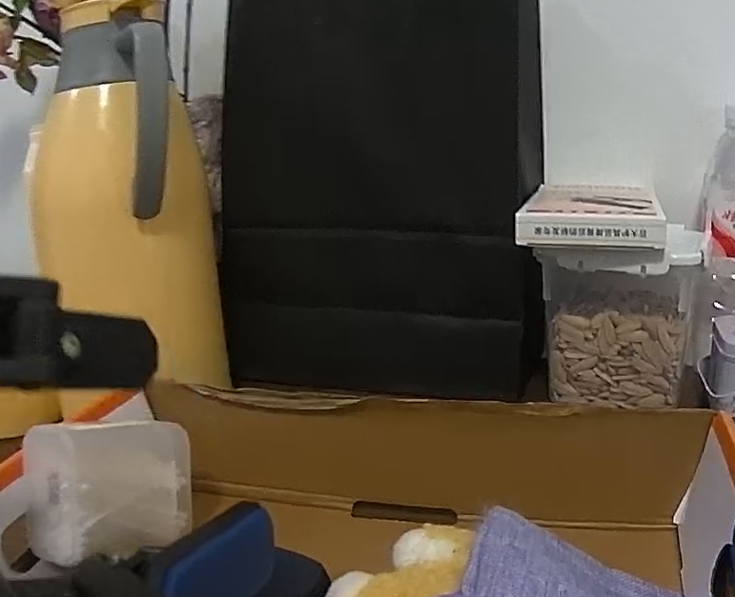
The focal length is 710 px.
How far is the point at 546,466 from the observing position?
34.5 centimetres

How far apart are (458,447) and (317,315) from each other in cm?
23.9

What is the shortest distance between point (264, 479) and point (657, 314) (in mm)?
282

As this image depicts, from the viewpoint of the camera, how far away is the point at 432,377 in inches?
21.27

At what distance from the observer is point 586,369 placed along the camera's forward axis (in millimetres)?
485

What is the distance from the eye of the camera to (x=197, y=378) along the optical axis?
19.97 inches

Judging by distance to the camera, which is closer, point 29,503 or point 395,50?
point 29,503

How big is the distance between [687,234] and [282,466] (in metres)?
0.315

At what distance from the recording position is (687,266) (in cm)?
43.8

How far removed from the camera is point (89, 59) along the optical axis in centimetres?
45.5

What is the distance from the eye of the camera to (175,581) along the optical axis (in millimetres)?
99

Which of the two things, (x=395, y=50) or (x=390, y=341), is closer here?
(x=395, y=50)

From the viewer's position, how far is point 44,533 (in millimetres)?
299

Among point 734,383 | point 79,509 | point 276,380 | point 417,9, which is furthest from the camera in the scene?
point 276,380

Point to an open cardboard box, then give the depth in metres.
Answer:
(429, 418), 0.359 metres

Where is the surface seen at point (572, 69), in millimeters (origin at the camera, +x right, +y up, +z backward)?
(166, 196, -558)

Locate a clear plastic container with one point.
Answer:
(110, 489)

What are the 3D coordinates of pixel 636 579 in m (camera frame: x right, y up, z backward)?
(0.114, -0.123, -0.274)

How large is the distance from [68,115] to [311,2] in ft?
0.676
